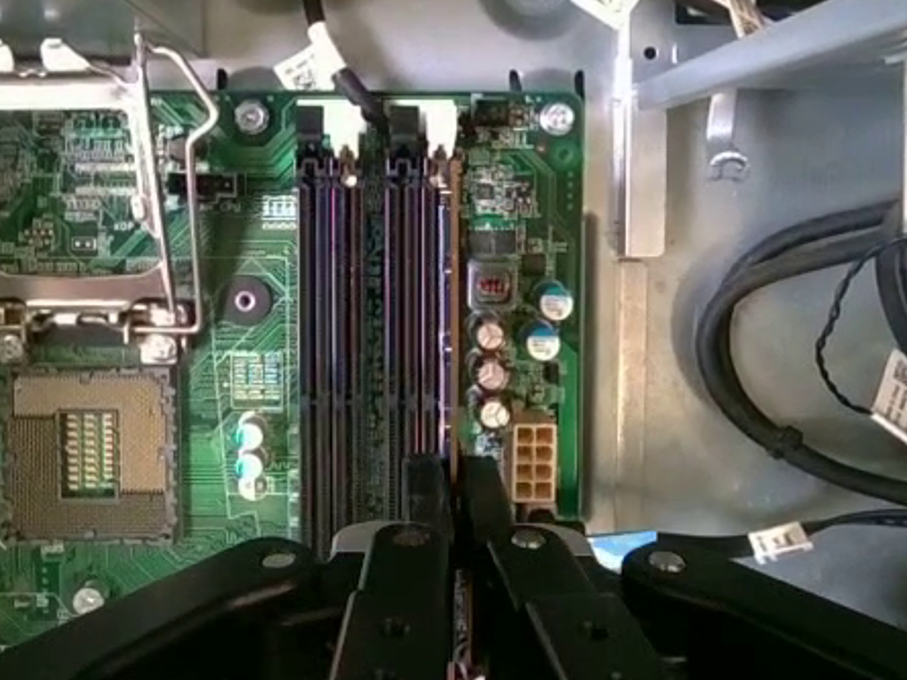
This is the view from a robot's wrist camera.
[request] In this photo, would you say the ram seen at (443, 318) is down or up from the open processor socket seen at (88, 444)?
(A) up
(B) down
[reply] A
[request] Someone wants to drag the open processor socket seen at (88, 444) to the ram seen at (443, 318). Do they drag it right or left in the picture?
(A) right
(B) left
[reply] A
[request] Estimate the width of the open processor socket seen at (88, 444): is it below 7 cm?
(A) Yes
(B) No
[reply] A
